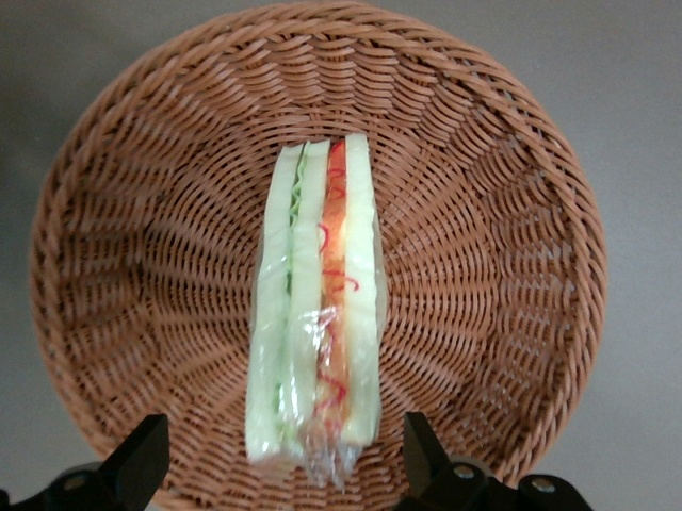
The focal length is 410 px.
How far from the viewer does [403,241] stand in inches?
9.72

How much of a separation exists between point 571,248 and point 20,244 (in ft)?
1.06

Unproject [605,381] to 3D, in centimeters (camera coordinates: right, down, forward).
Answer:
(17.8, 8.2, 27.9)

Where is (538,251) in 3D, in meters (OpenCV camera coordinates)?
(0.106, -0.005, 0.223)

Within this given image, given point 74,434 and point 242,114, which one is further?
point 74,434

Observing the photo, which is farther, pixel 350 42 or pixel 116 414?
pixel 116 414

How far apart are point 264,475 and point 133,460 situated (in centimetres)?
16.1

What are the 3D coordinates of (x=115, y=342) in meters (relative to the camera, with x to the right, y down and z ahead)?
(-0.134, 0.048, 0.241)

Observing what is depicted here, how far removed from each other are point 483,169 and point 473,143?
1.7cm

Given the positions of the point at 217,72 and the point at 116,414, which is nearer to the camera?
the point at 217,72

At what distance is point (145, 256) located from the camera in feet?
0.81

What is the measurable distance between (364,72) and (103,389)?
0.735 feet

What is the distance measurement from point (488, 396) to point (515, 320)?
5.0 centimetres

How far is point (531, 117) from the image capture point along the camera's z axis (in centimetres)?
19.0

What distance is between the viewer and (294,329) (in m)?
0.16

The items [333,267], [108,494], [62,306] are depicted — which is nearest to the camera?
[108,494]

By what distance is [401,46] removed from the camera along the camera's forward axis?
0.18 m

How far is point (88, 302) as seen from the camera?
22.6 centimetres

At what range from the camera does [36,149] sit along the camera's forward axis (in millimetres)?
250

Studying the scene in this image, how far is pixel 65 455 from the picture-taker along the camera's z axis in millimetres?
292

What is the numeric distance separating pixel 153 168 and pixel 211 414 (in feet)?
0.52

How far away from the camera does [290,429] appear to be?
15.0 centimetres

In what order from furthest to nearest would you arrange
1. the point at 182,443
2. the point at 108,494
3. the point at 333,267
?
1. the point at 182,443
2. the point at 333,267
3. the point at 108,494
